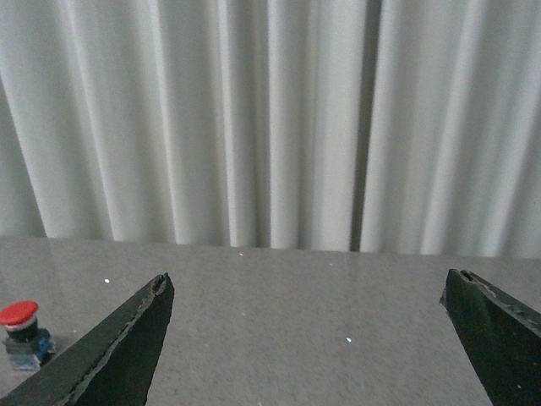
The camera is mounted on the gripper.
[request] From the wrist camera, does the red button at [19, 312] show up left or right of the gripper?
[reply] Left
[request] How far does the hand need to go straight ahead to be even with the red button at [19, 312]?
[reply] 7.4 inches
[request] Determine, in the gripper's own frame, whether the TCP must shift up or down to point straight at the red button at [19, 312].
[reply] Down
